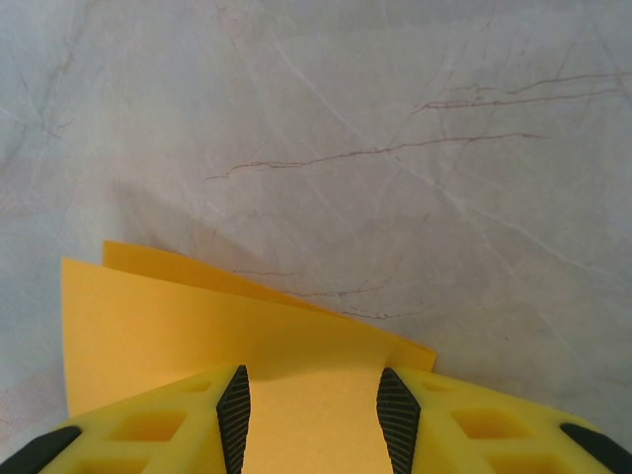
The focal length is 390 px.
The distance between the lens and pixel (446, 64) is 69 millimetres.
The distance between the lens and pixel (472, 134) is 70 millimetres.
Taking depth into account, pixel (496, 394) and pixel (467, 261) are 25 millimetres apart.
